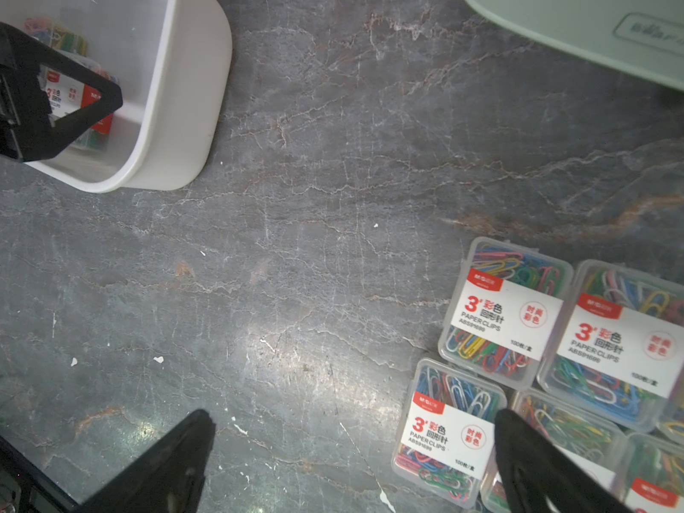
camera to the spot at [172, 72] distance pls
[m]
0.177 metres or so.
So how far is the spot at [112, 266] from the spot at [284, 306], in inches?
I'd say 7.3 inches.
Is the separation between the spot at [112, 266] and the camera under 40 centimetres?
yes
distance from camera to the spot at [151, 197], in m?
Estimated at 0.264 metres.
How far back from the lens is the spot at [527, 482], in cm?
Somewhere near 7.7 centimetres.
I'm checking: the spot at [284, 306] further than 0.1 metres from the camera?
yes
